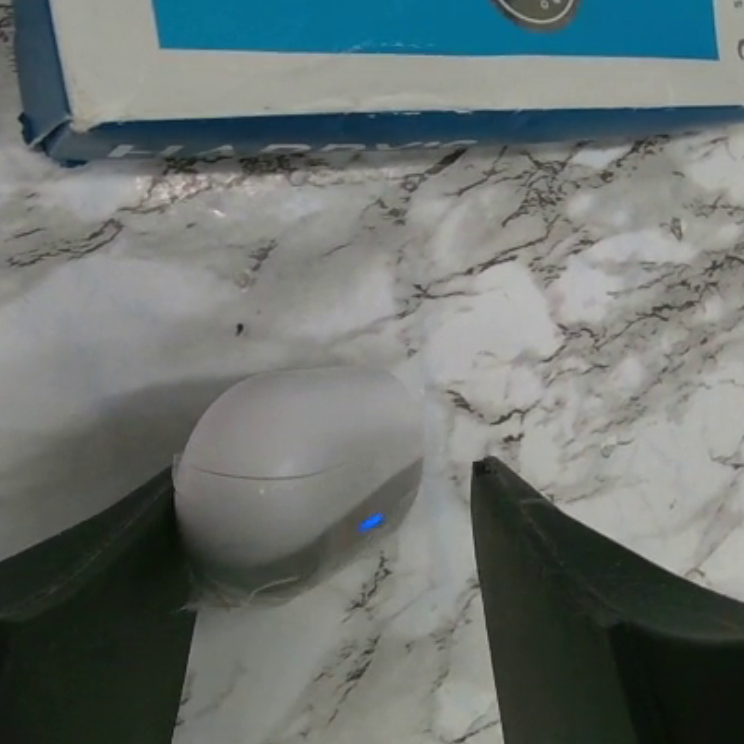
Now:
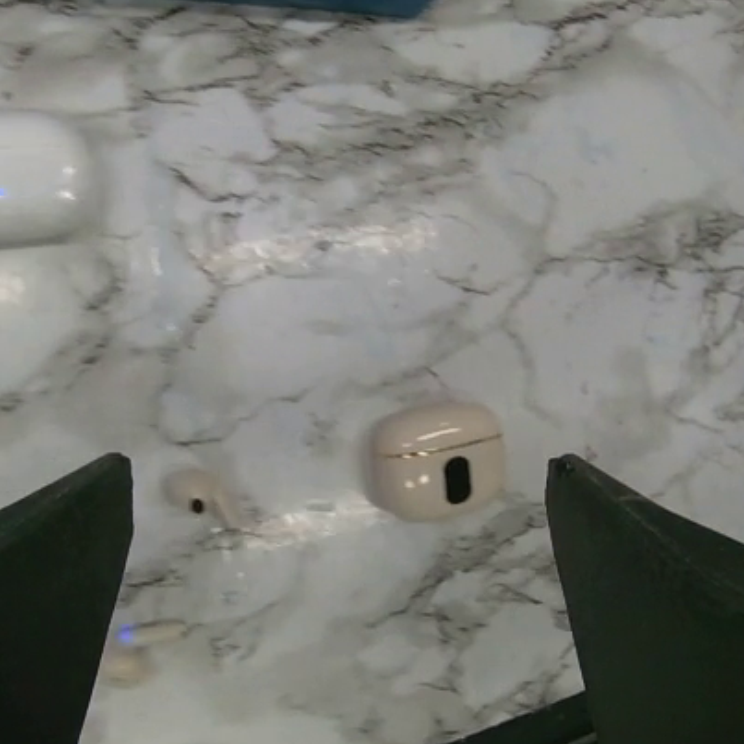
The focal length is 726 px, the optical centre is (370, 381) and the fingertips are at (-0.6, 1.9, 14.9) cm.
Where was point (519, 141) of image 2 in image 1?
out of view
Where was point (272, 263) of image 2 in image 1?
[554, 488]
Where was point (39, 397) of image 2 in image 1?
[298, 741]
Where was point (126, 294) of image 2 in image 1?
[395, 577]
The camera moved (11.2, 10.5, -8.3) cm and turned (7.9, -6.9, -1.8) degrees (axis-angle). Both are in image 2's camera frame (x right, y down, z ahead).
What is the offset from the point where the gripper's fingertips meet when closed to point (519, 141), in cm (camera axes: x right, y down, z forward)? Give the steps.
Match in image 1: out of view, so can't triangulate
Estimated depth ≈ 31.4 cm
Right of the camera = (x − centre x) × depth ÷ focal length = (519 − 370) × 31.4 ÷ 726 = 6.4 cm
Down from the camera = (y − centre y) × depth ÷ focal length = (141 − 381) × 31.4 ÷ 726 = -10.4 cm
From the fingertips = (right, down, depth) − fingertips = (6.4, -10.4, 31.4) − (-0.6, 1.9, 14.9) = (7.0, -12.3, 16.5) cm
Between the fingers? no
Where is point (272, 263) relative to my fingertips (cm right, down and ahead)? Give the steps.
Match in image 1: (554, 488)
Lens distortion: small
With the camera's turn undone = (554, 488) rotated by (-7.9, 6.9, 1.8) degrees = (653, 607)
Disparity in x = 653 − 272 = 381 px
Pixels from centre = 653 − 370 = 283 px
Depth = (focal length × move right − pixels from centre × move ahead) ÷ disparity = (726 × 11.2 − 283 × (-8.3)) ÷ 381 = (8131.2 − (-2348.9)) ÷ 381 = 10480.1 ÷ 381 = 27.5 cm
Right of the camera = (x − centre x) × depth ÷ focal length = (272 − 370) × 27.5 ÷ 726 = -3.7 cm
Down from the camera = (y − centre y) × depth ÷ focal length = (263 − 381) × 27.5 ÷ 726 = -4.5 cm
From the fingertips = (right, down, depth) − fingertips = (-3.7, -4.5, 27.5) − (-0.6, 1.9, 14.9) = (-3.1, -6.4, 12.6) cm
Between the fingers? no
